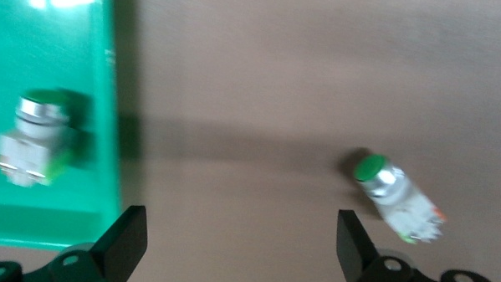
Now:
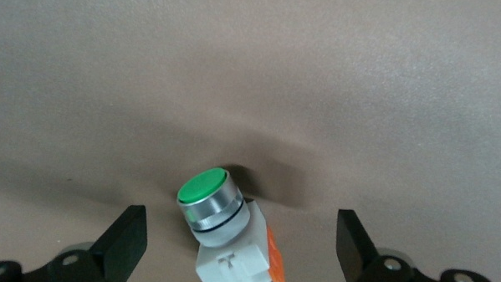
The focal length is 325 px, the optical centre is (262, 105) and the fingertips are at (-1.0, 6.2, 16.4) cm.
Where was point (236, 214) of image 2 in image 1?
[397, 180]
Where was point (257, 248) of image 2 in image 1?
[419, 196]
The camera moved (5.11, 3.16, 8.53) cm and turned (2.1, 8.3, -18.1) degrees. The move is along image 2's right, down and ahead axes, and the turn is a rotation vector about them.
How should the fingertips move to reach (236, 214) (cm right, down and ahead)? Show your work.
In image 1: (397, 180)
Lens distortion: small
Without the rotation = (397, 180) rotated by (-2.1, -8.3, 18.1) degrees = (316, 219)
Disparity in x = 316 − 236 = 80 px
Pixels from centre = 316 − 262 = 54 px
Depth = (focal length × move right − pixels from centre × move ahead) ÷ disparity = (325 × 5.11 − 54 × 8.53) ÷ 80 = (1660.75 − 460.62) ÷ 80 = 1200.13 ÷ 80 = 15.0 cm
Right of the camera = (x − centre x) × depth ÷ focal length = (236 − 262) × 15.0 ÷ 325 = -1.2 cm
Down from the camera = (y − centre y) × depth ÷ focal length = (214 − 105) × 15.0 ÷ 325 = 5.0 cm
Offset = (right, down, depth) − fingertips = (-1.2, 5.0, 15.0) − (-1.0, 6.2, 16.4) = (-0.2, -1.2, -1.4) cm
If I closed now, would that point be between the fingertips? maybe
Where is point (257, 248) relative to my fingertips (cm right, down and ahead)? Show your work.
In image 1: (419, 196)
Lens distortion: small
Without the rotation = (419, 196) rotated by (-2.1, -8.3, 18.1) degrees = (331, 240)
Disparity in x = 331 − 257 = 74 px
Pixels from centre = 331 − 262 = 69 px
Depth = (focal length × move right − pixels from centre × move ahead) ÷ disparity = (325 × 5.11 − 69 × 8.53) ÷ 74 = (1660.75 − 588.57) ÷ 74 = 1072.18 ÷ 74 = 14.5 cm
Right of the camera = (x − centre x) × depth ÷ focal length = (257 − 262) × 14.5 ÷ 325 = -0.2 cm
Down from the camera = (y − centre y) × depth ÷ focal length = (248 − 105) × 14.5 ÷ 325 = 6.4 cm
Offset = (right, down, depth) − fingertips = (-0.2, 6.4, 14.5) − (-1.0, 6.2, 16.4) = (0.8, 0.2, -1.9) cm
If I closed now, would that point be between the fingertips? yes
